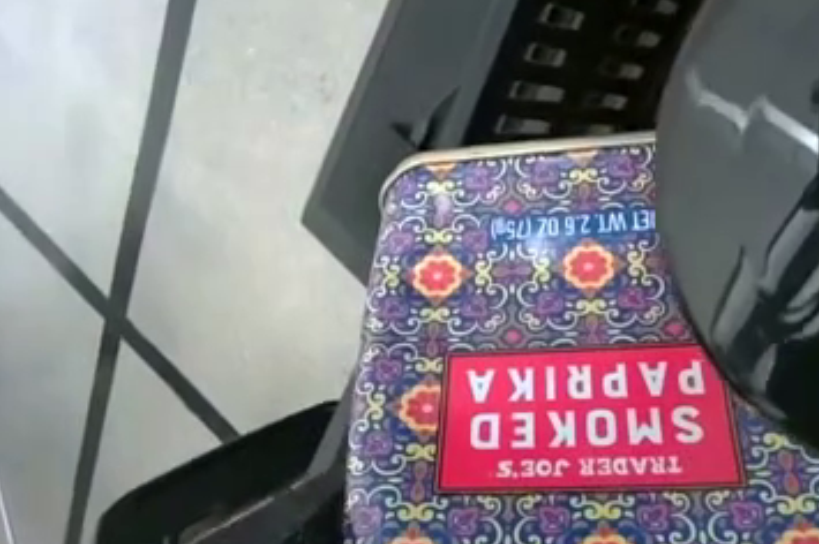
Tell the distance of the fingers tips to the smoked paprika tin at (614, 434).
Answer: 2.1 centimeters
